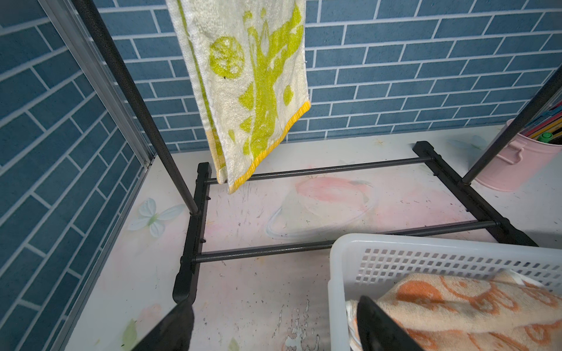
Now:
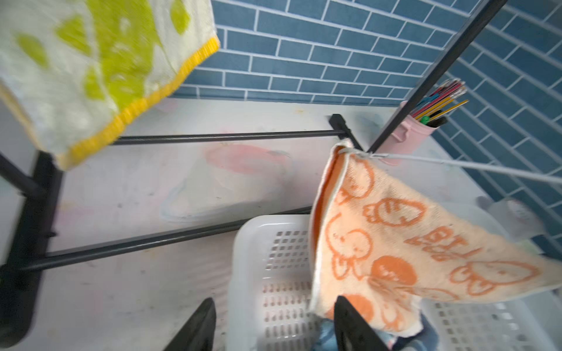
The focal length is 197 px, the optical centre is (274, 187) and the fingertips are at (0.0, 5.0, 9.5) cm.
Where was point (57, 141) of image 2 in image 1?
[231, 179]
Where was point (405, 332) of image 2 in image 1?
out of view
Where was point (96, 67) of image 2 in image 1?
[249, 137]
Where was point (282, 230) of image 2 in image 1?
[371, 247]
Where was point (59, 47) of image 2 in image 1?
[238, 131]
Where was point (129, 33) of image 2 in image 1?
[267, 117]
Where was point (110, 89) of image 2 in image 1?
[252, 148]
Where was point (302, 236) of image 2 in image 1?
[390, 255]
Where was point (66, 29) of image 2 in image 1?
[243, 123]
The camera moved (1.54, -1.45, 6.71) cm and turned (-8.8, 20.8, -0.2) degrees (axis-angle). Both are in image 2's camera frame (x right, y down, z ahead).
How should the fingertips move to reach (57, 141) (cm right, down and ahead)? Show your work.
Match in image 1: (231, 179)
Lens distortion: small
With the camera's turn undone = (231, 179) rotated by (8.8, -20.8, 0.2) degrees = (144, 144)
Disparity in x = 144 - 57 = 87 px
Pixels from centre = 144 - 274 = -130 px
Depth = (focal length * move right - pixels from centre * move ahead) / disparity = (197 * 1.54 - (-130) * 6.71) / 87 = (303.38 - (-872.3)) / 87 = 1175.68 / 87 = 13.5 cm
Right of the camera ~ -14.9 cm
Down from the camera ~ -3.0 cm
Offset = (right, down, depth) - fingertips = (-14.9, -3.0, 13.5) - (0.0, 5.0, 9.5) = (-14.9, -8.0, 4.0) cm
Would closing now pinch that exact spot? no
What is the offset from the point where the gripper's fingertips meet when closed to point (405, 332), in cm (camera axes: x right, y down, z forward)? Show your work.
Match in image 1: out of view, so can't triangulate
Depth ~ 22.0 cm
Right of the camera ~ 14.7 cm
Down from the camera ~ 15.1 cm
Offset = (right, down, depth) - fingertips = (14.7, 15.1, 22.0) - (0.0, 5.0, 9.5) = (14.7, 10.1, 12.5) cm
Would closing now pinch that exact spot? no
